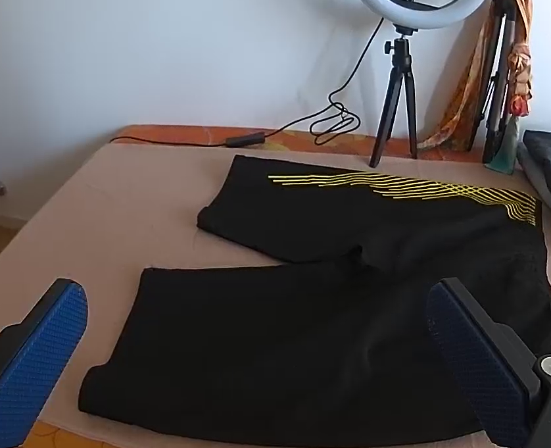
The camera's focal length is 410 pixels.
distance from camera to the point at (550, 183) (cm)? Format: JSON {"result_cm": 51.6}
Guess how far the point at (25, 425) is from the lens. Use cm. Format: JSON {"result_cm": 7.1}
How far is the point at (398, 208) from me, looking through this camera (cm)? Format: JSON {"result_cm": 52.9}
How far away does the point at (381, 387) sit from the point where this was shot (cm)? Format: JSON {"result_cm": 31.5}
